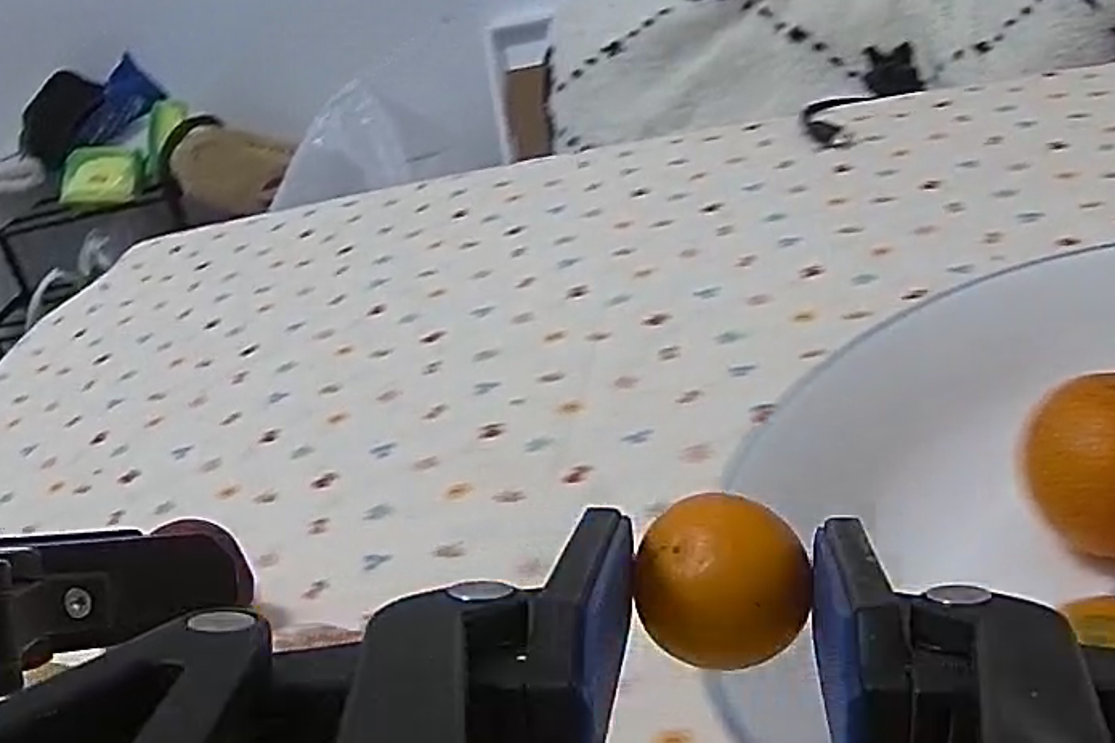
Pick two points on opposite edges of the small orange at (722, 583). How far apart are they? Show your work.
Physical size ≈ 2.0 cm
Endpoints: (722, 493), (722, 669)
Size in pixels = 669 - 493 = 176 px
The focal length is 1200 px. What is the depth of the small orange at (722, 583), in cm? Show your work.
Distance from the camera = focal length × physical size / size in pixels = 1200 × 2.0 / 176 = 13.6 cm
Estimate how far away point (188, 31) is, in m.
1.856
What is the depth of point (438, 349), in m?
0.429
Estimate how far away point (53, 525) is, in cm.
36.5
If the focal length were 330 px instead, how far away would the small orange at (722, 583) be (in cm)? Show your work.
Distance from the camera = focal length × physical size / size in pixels = 330 × 2.0 / 176 = 3.8 cm
